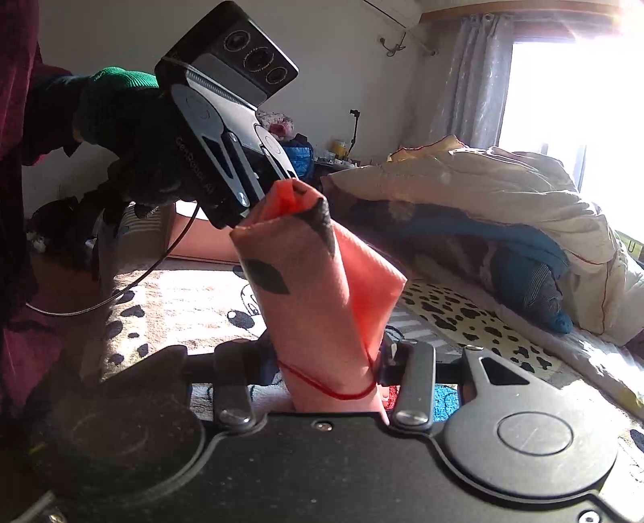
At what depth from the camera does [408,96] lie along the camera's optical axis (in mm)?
2257

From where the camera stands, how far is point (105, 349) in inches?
7.42

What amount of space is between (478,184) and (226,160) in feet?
1.982

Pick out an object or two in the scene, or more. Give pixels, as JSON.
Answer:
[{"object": "window", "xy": [564, 89]}]

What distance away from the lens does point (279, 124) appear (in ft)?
5.055

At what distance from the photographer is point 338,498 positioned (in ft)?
0.114

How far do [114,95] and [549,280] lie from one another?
0.700 meters

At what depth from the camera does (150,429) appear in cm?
4.4

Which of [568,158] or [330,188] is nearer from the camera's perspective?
[330,188]

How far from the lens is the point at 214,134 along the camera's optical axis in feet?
0.447

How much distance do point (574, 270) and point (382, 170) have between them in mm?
620

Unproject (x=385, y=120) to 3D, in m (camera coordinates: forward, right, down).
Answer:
(2.235, 0.504, -1.143)

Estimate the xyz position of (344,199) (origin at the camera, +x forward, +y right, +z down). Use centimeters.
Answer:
(97.2, 6.8, -19.7)

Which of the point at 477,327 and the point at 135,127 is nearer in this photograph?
the point at 135,127

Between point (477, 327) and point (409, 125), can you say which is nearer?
point (477, 327)

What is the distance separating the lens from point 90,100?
163mm

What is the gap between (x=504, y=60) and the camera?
151.7 cm

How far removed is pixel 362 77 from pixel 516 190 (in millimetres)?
1937
